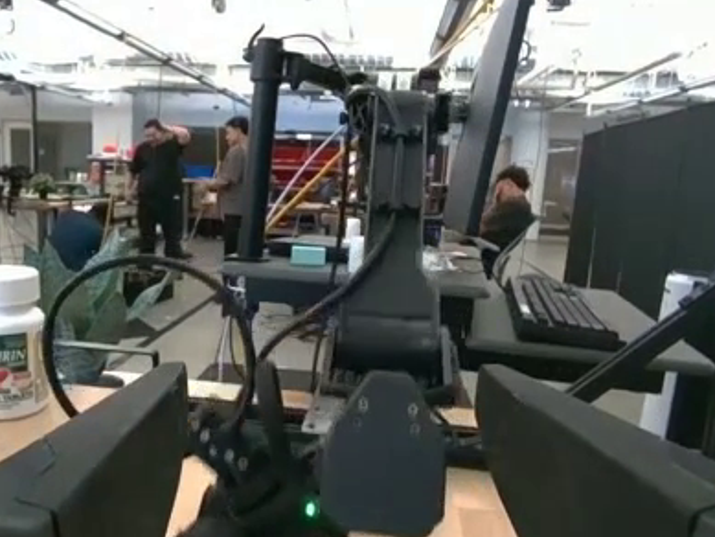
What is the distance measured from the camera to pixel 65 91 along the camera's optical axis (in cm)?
481.1

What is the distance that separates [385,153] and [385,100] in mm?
46

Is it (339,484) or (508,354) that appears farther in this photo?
(508,354)

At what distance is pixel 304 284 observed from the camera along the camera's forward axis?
0.997 meters

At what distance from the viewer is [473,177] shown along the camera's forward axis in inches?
35.62

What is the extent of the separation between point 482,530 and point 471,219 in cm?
47.1

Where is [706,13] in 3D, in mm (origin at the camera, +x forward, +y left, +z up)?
(4495, -2395, 1765)

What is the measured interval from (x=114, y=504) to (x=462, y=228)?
2.888 feet

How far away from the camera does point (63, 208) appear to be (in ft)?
13.726

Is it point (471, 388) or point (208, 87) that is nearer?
point (471, 388)

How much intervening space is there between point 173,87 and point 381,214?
5157 mm

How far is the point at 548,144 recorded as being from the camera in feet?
16.895

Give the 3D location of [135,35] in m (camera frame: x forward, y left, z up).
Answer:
(4.863, 1.881, 1.966)

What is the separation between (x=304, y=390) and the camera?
828 millimetres

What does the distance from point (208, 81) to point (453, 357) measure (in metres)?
5.152

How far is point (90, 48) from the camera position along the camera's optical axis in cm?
483.8

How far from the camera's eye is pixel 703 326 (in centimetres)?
65.1

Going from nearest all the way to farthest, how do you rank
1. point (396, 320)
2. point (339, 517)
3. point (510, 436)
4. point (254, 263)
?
point (510, 436) < point (339, 517) < point (396, 320) < point (254, 263)

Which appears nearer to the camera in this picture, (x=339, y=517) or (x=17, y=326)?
(x=339, y=517)

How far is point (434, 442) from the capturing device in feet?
0.929

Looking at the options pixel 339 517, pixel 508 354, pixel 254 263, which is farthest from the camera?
pixel 254 263

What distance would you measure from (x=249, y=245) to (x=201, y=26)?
4.351 meters

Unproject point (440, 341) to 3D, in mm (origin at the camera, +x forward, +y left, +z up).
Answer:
(377, -50, -45)
